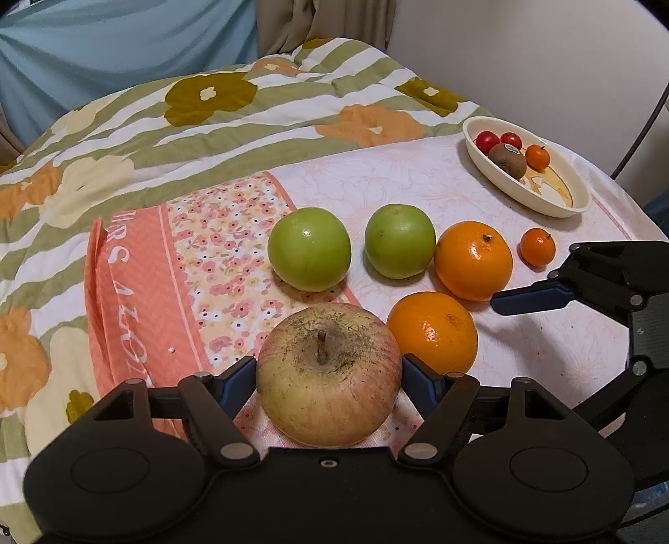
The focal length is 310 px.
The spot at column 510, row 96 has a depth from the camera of 84 centimeters.
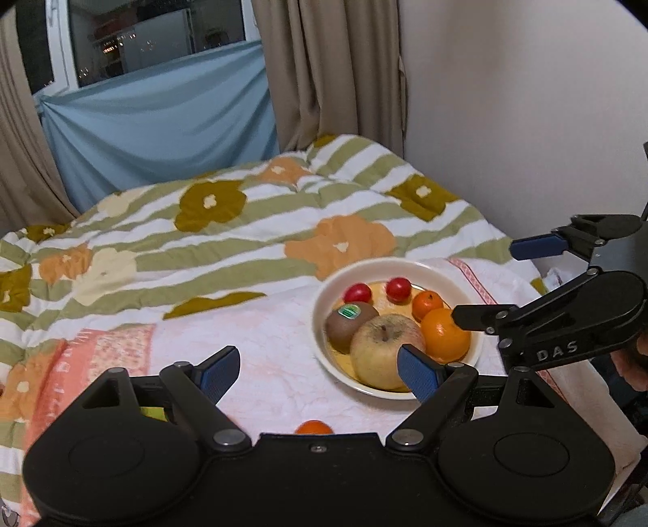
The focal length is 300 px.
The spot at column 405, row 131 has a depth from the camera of 134 centimeters.
